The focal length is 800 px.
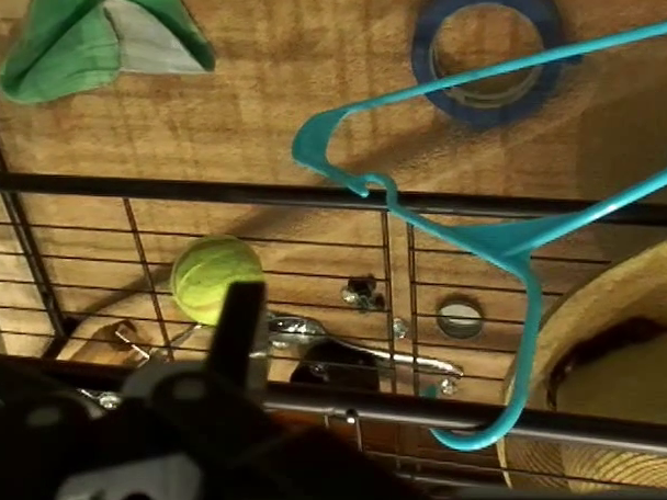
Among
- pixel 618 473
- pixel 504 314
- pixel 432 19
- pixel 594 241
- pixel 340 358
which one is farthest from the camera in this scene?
pixel 340 358

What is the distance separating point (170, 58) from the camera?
637 millimetres

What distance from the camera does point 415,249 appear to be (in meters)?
0.713

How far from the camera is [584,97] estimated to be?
0.598 meters

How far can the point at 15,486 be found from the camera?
0.095m

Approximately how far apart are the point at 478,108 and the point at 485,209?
12.3cm

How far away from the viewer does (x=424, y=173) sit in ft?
2.204

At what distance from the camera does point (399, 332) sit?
79.1 centimetres

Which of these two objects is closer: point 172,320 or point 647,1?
point 647,1

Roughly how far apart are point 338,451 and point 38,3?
0.616 meters

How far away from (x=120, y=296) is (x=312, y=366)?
8.50 inches

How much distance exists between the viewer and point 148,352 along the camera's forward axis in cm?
89.0

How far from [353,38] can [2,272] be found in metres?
0.482

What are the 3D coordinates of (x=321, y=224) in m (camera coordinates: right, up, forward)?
(-0.011, 0.024, 0.727)

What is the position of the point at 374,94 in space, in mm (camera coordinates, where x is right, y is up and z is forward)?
(32, 123, 635)

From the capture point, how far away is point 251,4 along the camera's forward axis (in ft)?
1.998

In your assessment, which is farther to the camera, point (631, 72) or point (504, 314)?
point (504, 314)

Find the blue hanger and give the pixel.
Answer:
[502, 241]
